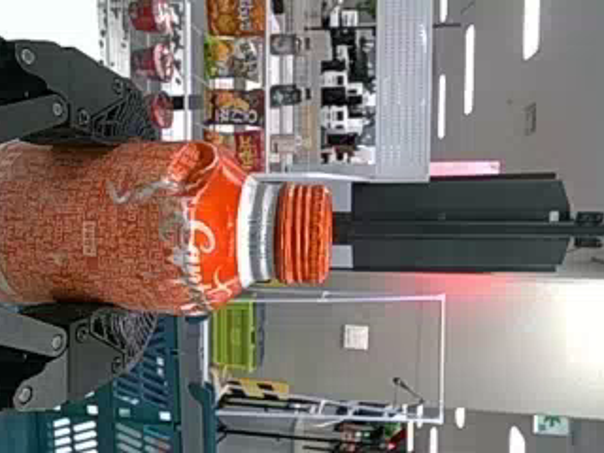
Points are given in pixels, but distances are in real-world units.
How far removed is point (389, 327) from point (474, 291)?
46.7cm

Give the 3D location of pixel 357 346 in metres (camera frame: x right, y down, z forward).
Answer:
(0.295, 0.638, 2.179)

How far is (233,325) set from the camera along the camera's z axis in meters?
1.954

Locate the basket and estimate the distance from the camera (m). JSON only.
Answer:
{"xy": [148, 378], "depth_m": 0.513}

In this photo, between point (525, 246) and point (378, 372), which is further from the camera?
point (378, 372)

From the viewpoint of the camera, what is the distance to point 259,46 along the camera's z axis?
1530mm

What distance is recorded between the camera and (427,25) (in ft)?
4.772

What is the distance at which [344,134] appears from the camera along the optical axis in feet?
27.790

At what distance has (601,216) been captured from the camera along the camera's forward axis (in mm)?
1246

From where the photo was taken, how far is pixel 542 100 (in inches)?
141.83

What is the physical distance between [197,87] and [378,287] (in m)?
1.324

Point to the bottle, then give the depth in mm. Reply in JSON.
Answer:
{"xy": [100, 221], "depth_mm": 134}

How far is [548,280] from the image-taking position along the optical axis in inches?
79.16

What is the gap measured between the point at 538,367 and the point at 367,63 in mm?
7441

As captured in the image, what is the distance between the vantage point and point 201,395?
1.614 ft

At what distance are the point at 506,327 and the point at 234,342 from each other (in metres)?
1.353

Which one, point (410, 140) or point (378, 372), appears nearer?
point (410, 140)

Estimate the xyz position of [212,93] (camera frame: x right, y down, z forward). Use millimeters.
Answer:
(-329, -488, 1494)

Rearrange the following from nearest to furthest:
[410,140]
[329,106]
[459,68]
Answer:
[410,140] → [459,68] → [329,106]
